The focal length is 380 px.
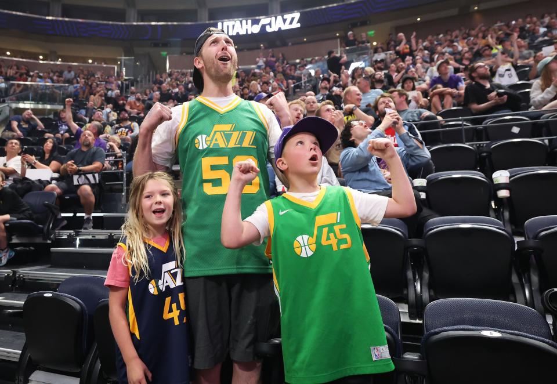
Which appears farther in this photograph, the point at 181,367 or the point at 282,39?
the point at 282,39

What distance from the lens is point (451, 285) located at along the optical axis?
2.38 metres

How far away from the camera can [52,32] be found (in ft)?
65.7

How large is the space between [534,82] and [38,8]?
941 inches

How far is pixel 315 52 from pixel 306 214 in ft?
66.3

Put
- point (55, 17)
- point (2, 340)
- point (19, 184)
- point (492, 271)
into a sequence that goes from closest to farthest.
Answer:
point (492, 271), point (2, 340), point (19, 184), point (55, 17)

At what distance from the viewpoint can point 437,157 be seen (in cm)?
453

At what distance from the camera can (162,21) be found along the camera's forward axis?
22.5 m

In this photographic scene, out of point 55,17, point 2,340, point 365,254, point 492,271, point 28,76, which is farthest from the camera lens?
point 55,17

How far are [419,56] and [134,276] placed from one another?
10587 mm

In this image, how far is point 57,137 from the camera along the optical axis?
934 centimetres

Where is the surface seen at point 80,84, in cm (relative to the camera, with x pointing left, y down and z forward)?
(761, -411, 1475)

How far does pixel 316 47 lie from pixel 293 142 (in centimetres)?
2006

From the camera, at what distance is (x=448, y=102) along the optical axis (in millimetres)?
6445

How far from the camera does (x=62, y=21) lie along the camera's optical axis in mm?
20062

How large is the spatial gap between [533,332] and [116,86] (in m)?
17.2

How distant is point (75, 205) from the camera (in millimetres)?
5348

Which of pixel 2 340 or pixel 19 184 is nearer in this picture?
pixel 2 340

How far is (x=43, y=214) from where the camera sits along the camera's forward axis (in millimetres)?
4797

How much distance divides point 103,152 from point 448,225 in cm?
484

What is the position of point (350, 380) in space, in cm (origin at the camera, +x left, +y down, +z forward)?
(-25, 66, 134)

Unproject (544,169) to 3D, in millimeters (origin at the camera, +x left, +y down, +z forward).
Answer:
(-2321, -200, 3352)

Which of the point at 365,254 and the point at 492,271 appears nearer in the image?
the point at 365,254
